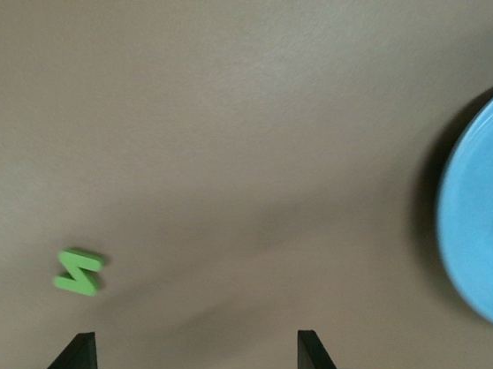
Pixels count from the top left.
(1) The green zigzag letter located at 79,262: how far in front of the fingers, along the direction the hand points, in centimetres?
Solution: About 9.0 centimetres
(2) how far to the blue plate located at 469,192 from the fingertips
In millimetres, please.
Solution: About 222 millimetres
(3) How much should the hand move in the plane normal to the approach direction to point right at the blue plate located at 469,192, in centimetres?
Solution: Right: 19.3 centimetres, then up: 6.5 centimetres
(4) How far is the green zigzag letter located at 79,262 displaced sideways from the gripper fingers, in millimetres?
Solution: Left: 91 millimetres
